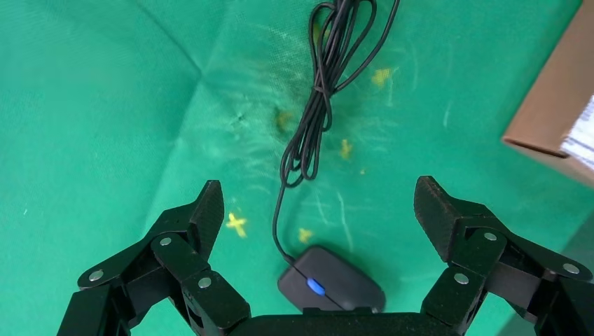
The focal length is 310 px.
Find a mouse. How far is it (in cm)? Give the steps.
Pixel: (330, 279)
Opposite edges: (280, 277), (372, 279)
Span in the image = √((372 - 280)² + (279 - 277)²) = 92 px
Actual span ≈ 7.8 cm
Depth = focal length × actual span / span in the image = 310 × 7.8 / 92 = 26.3 cm
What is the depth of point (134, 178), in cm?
18.1
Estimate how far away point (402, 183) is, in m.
0.237
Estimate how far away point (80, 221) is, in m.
0.182
